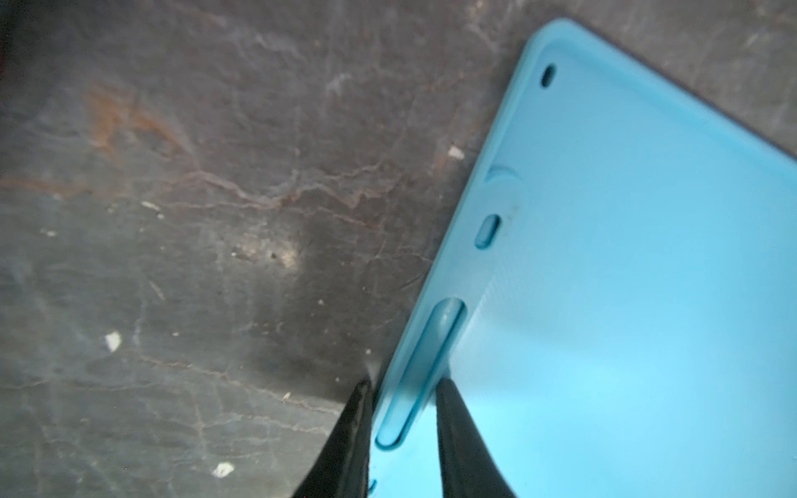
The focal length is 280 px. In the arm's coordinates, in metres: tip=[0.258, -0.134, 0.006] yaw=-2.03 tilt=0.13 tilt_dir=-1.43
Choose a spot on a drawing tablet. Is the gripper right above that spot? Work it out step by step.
Drawing tablet: at (625, 301)
Where the gripper would land: (400, 400)
Gap right in the picture ≈ 0.069 m
Gap up in the picture ≈ 0.035 m
Picture right, in the arm's axes = (cos(yaw), sin(yaw)) = (cos(-2.03), sin(-2.03)) = (-0.443, -0.896)
Picture up, in the arm's axes = (-sin(yaw), cos(yaw)) = (0.896, -0.443)
Move = gap right × picture right + gap up × picture up = 0.069 × (-0.443, -0.896) + 0.035 × (0.896, -0.443) = (0.001, -0.077) m
Target = tip + move = (0.258, -0.134) + (0.001, -0.077) = (0.259, -0.211) m
Distance to move = √(0.001² + (-0.077)²) = 0.077 m
Lined up (within 0.02 m)? 0.077 ≥ 0.02, so no
